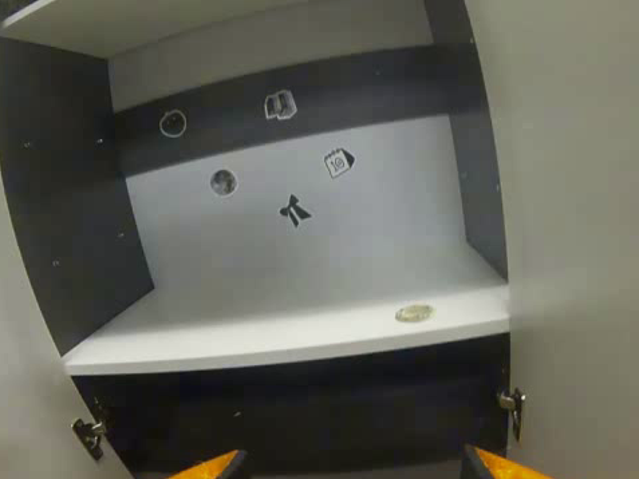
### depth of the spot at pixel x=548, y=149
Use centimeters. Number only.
23.2

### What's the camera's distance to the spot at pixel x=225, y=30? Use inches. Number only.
22.6

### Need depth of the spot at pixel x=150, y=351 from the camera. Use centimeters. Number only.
39.5

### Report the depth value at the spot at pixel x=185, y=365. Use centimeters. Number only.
36.8

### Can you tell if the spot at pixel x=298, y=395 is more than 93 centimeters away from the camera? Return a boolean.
False

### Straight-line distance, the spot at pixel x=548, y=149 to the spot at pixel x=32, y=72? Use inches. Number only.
22.9

